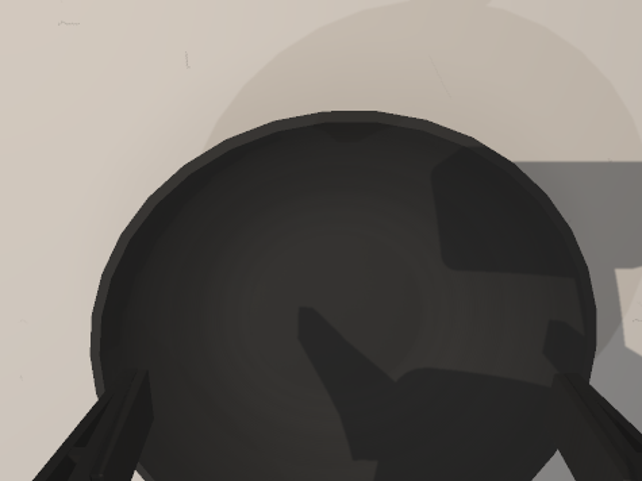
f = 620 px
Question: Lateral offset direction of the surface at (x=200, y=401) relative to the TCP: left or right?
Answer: left

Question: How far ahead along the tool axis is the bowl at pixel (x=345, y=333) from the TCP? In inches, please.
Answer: 4.0 in

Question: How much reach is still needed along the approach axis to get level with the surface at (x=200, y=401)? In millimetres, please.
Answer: 86 mm

